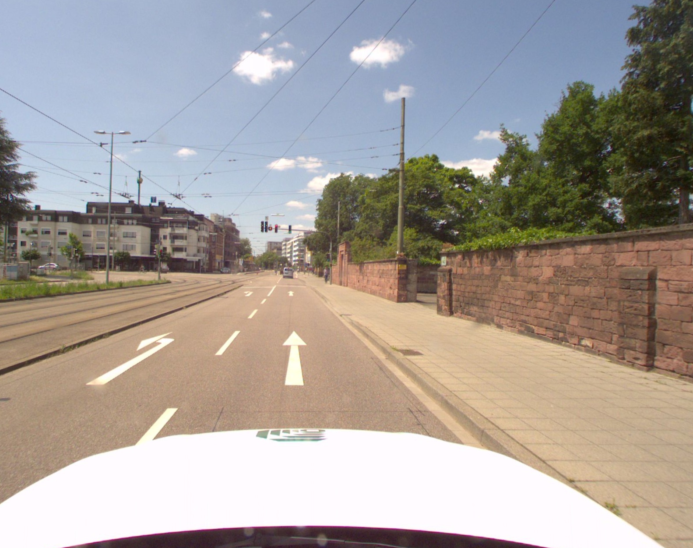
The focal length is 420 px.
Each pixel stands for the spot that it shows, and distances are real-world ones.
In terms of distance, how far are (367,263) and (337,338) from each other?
1738cm

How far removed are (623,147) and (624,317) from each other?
30.0 feet

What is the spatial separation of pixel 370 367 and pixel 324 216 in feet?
162

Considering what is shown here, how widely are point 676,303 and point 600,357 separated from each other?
145 cm

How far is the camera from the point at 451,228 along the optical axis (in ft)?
139

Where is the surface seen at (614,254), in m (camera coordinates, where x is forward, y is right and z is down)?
(7.30, 4.08, -0.30)

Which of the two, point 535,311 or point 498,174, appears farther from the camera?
point 498,174

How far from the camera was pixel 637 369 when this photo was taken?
6.51 metres

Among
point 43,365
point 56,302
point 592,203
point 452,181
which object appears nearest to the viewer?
point 43,365

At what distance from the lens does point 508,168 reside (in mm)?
40395

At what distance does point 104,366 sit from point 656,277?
26.7 feet

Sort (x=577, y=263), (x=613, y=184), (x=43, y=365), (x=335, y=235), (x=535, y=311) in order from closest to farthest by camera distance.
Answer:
(x=43, y=365) → (x=577, y=263) → (x=535, y=311) → (x=613, y=184) → (x=335, y=235)

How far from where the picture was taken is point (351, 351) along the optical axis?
7934 mm

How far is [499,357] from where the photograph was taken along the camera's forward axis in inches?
282

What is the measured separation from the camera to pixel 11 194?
43374 mm

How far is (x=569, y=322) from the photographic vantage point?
8337 millimetres

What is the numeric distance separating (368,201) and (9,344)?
1499 inches

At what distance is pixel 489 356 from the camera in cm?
712

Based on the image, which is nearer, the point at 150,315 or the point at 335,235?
the point at 150,315

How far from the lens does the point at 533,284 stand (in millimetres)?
9502

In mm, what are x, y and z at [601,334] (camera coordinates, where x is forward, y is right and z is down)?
(7543, 4013, 946)

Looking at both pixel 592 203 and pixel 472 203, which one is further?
pixel 472 203

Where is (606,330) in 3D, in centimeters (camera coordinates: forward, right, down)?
(744, 404, 88)
